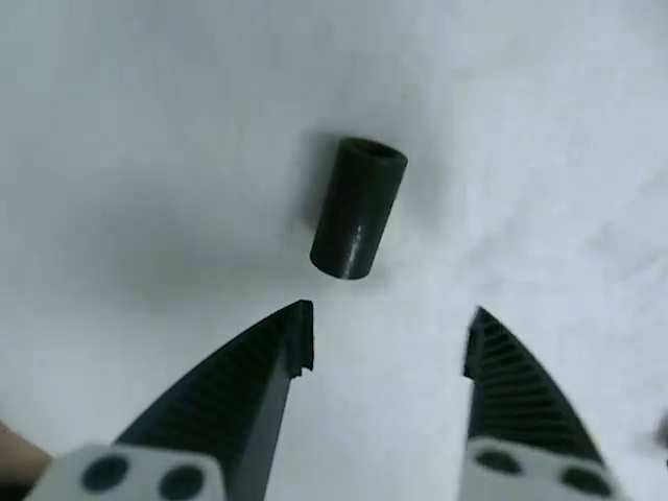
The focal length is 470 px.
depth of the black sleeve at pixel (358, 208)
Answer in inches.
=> Maybe 5.3 inches.
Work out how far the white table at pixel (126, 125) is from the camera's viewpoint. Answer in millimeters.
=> It's about 142 millimeters away.
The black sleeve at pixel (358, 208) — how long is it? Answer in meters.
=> 0.042 meters, roughly.
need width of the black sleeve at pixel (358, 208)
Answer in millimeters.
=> Close to 20 millimeters.
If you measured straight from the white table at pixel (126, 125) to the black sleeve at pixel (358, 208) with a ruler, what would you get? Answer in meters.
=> About 0.074 meters, straight-line.
